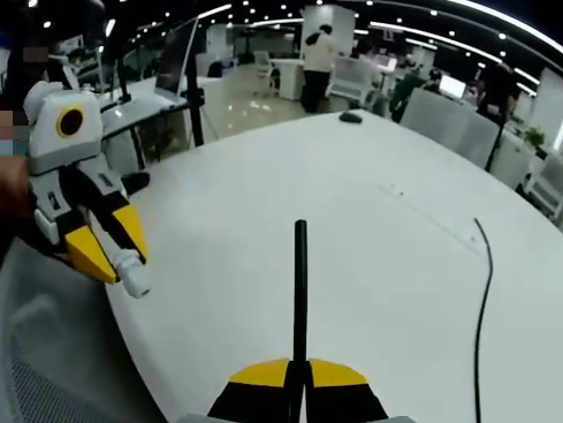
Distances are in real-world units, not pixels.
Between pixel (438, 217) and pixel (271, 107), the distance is 375.3 centimetres.
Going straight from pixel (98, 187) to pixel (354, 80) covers 307.2 centimetres.
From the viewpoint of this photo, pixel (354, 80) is 258.2 centimetres away.
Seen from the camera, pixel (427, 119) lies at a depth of 92.3 centimetres.
